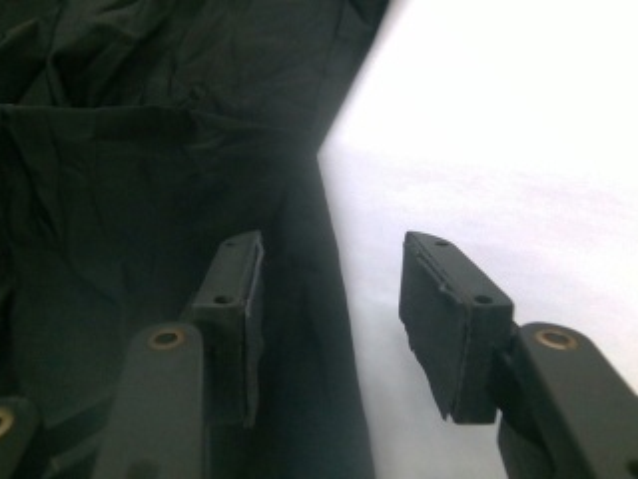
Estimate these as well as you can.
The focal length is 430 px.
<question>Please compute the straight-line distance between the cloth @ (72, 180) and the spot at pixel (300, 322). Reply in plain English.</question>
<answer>distance from the cloth @ (72, 180) to the spot at pixel (300, 322) is roughly 12.0 centimetres</answer>
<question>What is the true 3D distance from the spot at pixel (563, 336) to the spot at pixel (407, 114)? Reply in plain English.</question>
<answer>The 3D distance between the spot at pixel (563, 336) and the spot at pixel (407, 114) comes to 12.0 centimetres.</answer>
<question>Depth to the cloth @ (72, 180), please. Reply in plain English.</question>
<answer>From the viewpoint of this photo, the cloth @ (72, 180) is 17.2 centimetres away.</answer>
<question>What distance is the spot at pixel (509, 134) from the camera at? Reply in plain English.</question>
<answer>The spot at pixel (509, 134) lies at roughly 16.0 centimetres from the camera.</answer>
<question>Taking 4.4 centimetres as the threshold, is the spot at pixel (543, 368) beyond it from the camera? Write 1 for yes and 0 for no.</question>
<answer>1</answer>
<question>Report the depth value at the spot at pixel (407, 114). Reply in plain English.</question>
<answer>From the lens, the spot at pixel (407, 114) is about 17.1 centimetres away.</answer>
